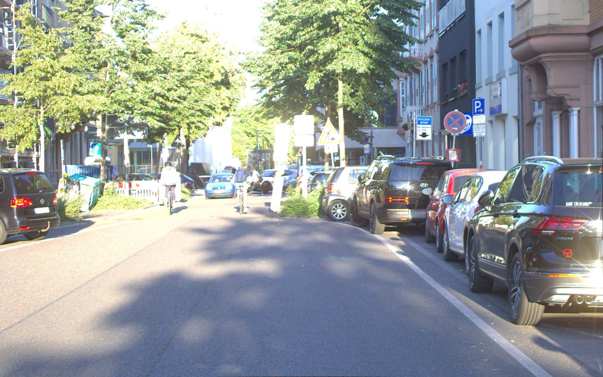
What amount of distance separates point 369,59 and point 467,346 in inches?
979

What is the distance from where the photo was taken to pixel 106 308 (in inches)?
475

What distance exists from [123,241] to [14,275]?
6968 millimetres

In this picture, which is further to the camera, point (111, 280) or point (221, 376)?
point (111, 280)

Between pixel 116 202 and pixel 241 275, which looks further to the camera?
pixel 116 202

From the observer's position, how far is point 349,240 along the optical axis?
893 inches

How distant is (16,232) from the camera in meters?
23.0

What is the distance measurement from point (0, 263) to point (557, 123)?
15877mm

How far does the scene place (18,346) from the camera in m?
9.43

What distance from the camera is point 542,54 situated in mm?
24892

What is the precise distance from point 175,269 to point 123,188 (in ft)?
94.7

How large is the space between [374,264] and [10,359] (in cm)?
932

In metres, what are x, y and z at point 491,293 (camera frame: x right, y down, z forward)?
(2.30, 1.30, 12.92)

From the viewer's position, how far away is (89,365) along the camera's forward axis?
8.49m

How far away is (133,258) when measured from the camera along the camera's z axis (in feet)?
61.0

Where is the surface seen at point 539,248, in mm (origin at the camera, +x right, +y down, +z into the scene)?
(2227, 585, 9973)

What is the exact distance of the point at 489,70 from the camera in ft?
131

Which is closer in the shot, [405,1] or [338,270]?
[338,270]

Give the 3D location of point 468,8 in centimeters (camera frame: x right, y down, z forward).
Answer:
(662, -685, 4224)

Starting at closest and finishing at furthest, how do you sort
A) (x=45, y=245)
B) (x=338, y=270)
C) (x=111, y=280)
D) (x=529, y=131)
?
(x=111, y=280) < (x=338, y=270) < (x=45, y=245) < (x=529, y=131)

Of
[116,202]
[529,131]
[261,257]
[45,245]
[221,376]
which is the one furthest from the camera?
[116,202]

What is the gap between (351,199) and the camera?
30.1 meters

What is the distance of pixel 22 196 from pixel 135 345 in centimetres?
1450
